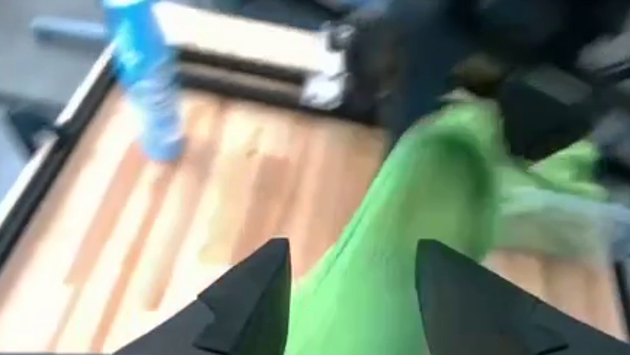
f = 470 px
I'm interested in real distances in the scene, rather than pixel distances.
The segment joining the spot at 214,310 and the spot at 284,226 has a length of 52.8cm.
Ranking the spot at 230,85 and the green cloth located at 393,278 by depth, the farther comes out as the spot at 230,85.
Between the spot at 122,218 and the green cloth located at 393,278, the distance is 50.1cm.
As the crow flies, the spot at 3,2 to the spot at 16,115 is 199.8cm.
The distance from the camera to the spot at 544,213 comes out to 53.1cm.
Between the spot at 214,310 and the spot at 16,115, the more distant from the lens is the spot at 16,115.
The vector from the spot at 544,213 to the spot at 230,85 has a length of 46.7cm.
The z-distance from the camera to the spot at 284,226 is 59.5cm.
